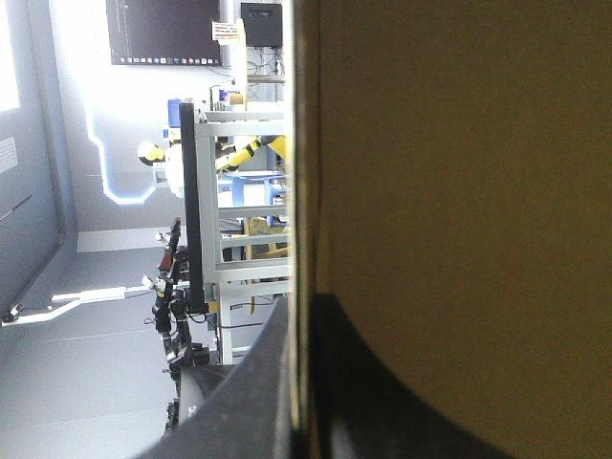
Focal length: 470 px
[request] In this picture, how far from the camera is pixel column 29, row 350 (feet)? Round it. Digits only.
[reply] 12
